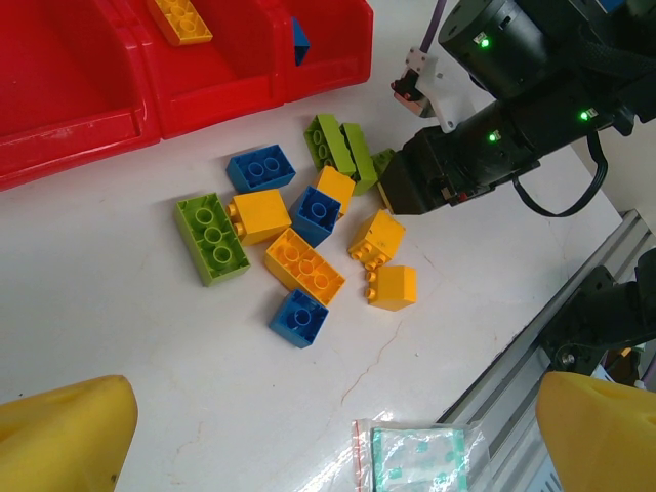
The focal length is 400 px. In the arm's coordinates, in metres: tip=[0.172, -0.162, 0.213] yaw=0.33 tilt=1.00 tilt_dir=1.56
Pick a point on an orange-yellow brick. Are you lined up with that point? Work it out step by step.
Orange-yellow brick: at (299, 267)
Going straight down, the gripper lands at: (188, 428)
Error right in the image ~ 0.064 m
Error up in the image ~ 0.116 m
Image right, in the arm's axes = (cos(yaw), sin(yaw)) = (cos(0.33), sin(0.33)) = (0.946, 0.324)
Image up, in the arm's axes = (-sin(yaw), cos(yaw)) = (-0.324, 0.946)
Move = error right * image right + error up * image up = 0.064 * (0.946, 0.324) + 0.116 * (-0.324, 0.946) = (0.023, 0.130) m
Target = tip + move = (0.172, -0.162) + (0.023, 0.130) = (0.195, -0.032) m
Length of the move = sqrt(0.023**2 + 0.130**2) = 0.132 m
Lined up (within 0.02 m)? 0.132 >= 0.02, so no
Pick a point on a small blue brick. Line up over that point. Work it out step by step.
Small blue brick: at (260, 169)
Going straight down, the gripper lands at: (188, 428)
Error right in the image ~ 0.026 m
Error up in the image ~ 0.195 m
Image right, in the arm's axes = (cos(yaw), sin(yaw)) = (cos(0.33), sin(0.33)) = (0.946, 0.324)
Image up, in the arm's axes = (-sin(yaw), cos(yaw)) = (-0.324, 0.946)
Move = error right * image right + error up * image up = 0.026 * (0.946, 0.324) + 0.195 * (-0.324, 0.946) = (-0.039, 0.193) m
Target = tip + move = (0.172, -0.162) + (-0.039, 0.193) = (0.133, 0.031) m
Length of the move = sqrt((-0.039)**2 + 0.193**2) = 0.197 m
Lined up already (within 0.02 m)? 0.197 >= 0.02, so no
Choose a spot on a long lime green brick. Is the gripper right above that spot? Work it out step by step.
Long lime green brick: at (201, 219)
Going straight down, the gripper lands at: (188, 428)
Error right in the image ~ -0.014 m (measured parallel to the ground, though from here the point appears right of the landing spot)
Error up in the image ~ 0.142 m
Image right, in the arm's axes = (cos(yaw), sin(yaw)) = (cos(0.33), sin(0.33)) = (0.946, 0.324)
Image up, in the arm's axes = (-sin(yaw), cos(yaw)) = (-0.324, 0.946)
Move = error right * image right + error up * image up = -0.014 * (0.946, 0.324) + 0.142 * (-0.324, 0.946) = (-0.059, 0.130) m
Target = tip + move = (0.172, -0.162) + (-0.059, 0.130) = (0.113, -0.032) m
Length of the move = sqrt((-0.059)**2 + 0.130**2) = 0.143 m
Lined up (within 0.02 m)? 0.143 >= 0.02, so no
